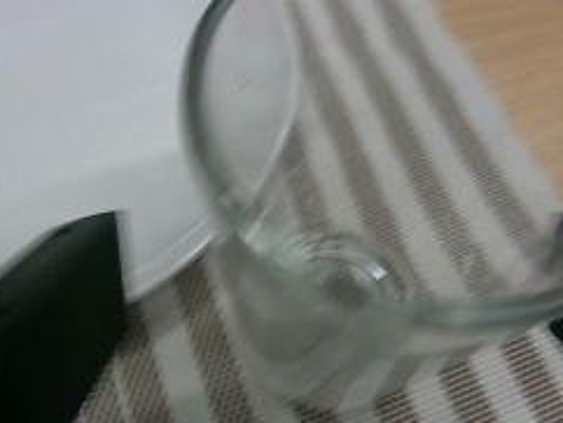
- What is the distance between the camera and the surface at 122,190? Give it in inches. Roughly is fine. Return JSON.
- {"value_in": 7}
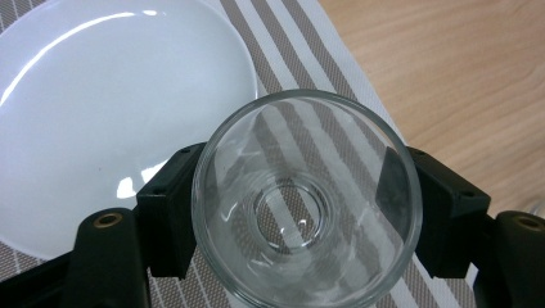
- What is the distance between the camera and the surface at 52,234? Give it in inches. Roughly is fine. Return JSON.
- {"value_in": 7}
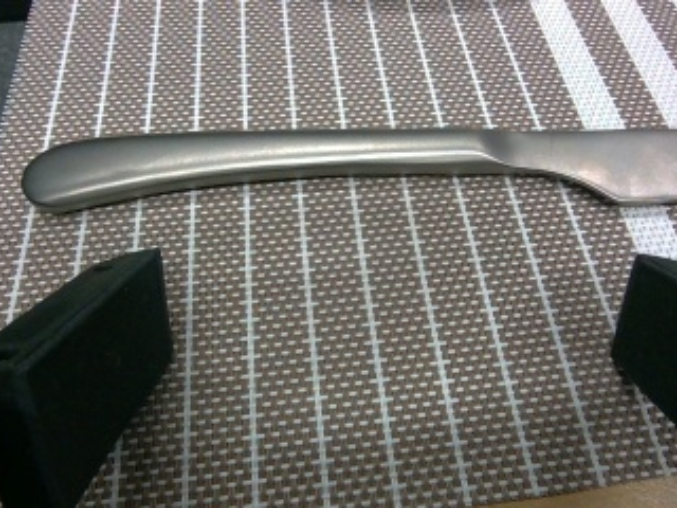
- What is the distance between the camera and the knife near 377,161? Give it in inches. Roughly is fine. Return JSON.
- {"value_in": 4}
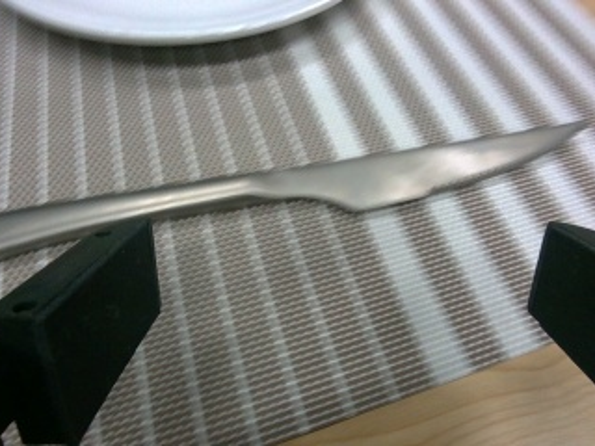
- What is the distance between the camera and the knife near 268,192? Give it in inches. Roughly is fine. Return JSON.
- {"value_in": 5}
